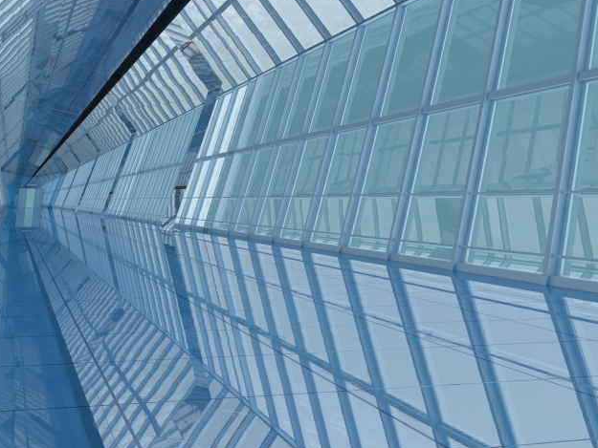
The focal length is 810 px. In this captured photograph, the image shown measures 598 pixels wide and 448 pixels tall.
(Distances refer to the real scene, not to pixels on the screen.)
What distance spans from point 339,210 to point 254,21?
19.9m

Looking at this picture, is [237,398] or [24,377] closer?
[237,398]

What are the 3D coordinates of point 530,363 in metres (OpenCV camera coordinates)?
(1.22, 0.68, 4.86)

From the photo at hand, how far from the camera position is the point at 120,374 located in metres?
4.41

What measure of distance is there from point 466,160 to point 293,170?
67.3 feet

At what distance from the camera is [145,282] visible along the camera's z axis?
30.1 feet

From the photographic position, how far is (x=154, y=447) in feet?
10.5

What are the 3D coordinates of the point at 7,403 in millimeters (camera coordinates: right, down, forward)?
(-1199, 687, 3795)

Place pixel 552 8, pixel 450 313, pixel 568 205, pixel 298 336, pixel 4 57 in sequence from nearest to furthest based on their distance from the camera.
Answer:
1. pixel 298 336
2. pixel 450 313
3. pixel 568 205
4. pixel 4 57
5. pixel 552 8

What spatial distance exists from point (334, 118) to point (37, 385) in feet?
43.9

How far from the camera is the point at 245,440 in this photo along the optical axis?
3.30 metres

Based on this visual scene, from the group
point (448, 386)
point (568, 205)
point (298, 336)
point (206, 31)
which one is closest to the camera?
point (448, 386)

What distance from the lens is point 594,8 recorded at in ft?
31.5

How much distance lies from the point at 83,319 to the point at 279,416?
3.04 metres

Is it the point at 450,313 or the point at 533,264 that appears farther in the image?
the point at 533,264

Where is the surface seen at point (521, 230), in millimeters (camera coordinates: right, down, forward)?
(10181, 186, 39877)

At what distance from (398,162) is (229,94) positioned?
1227 centimetres

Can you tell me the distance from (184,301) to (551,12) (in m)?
40.5

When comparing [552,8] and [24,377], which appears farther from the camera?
[552,8]

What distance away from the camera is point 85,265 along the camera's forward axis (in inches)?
451

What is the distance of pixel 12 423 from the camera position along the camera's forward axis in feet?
11.4

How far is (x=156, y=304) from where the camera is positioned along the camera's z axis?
7.27m

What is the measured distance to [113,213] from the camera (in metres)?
42.9
